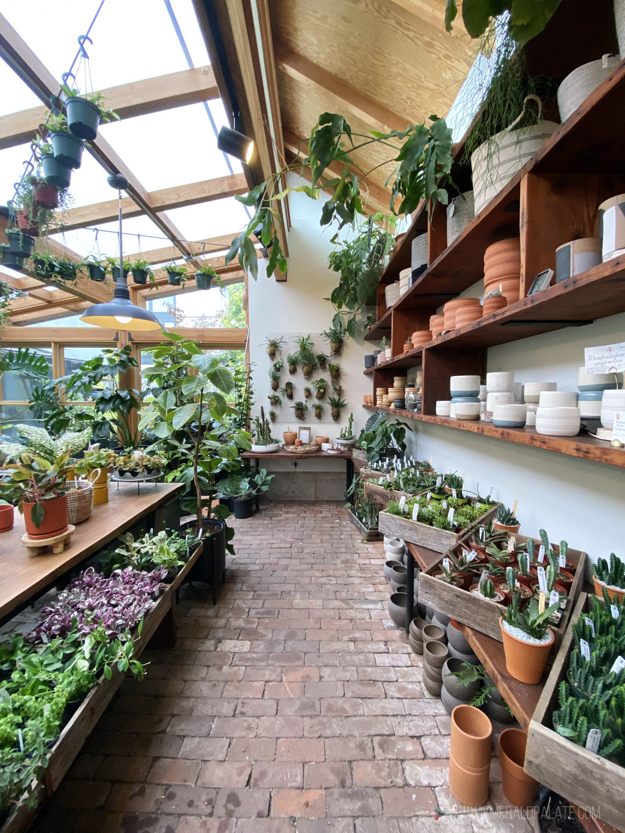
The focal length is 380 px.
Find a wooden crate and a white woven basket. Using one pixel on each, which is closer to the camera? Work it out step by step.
Wooden crate: pixel (490, 609), depth: about 108.0 cm
White woven basket: pixel (459, 215), depth: about 147.0 cm
Comparison: 108.0 < 147.0
Answer: wooden crate
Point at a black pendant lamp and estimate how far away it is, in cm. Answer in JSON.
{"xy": [122, 295], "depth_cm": 254.4}
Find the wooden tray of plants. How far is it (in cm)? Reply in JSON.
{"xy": [470, 575], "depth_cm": 123.8}
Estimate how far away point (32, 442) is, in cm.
145.0
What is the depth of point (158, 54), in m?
2.216
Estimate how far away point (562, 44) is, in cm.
104.2
